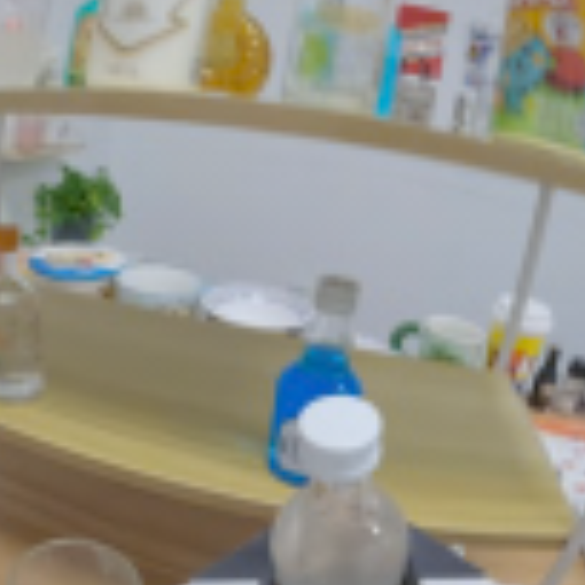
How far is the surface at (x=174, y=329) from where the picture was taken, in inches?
15.0 in
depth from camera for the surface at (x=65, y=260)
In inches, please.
25.8 in
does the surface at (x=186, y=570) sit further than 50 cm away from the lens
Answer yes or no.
No
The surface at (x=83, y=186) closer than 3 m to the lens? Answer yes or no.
Yes
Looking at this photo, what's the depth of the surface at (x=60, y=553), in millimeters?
190 mm
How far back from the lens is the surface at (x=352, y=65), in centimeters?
17.7 cm
